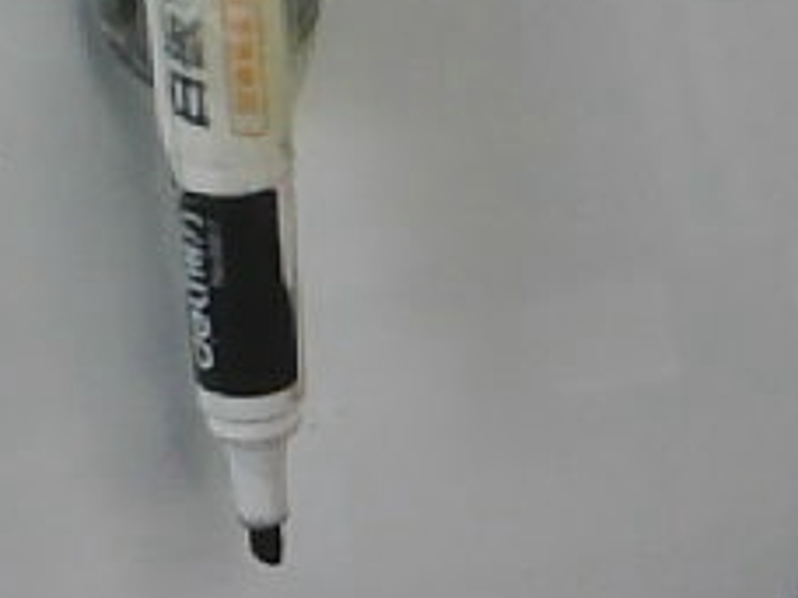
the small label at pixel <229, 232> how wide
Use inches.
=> 0.5 inches
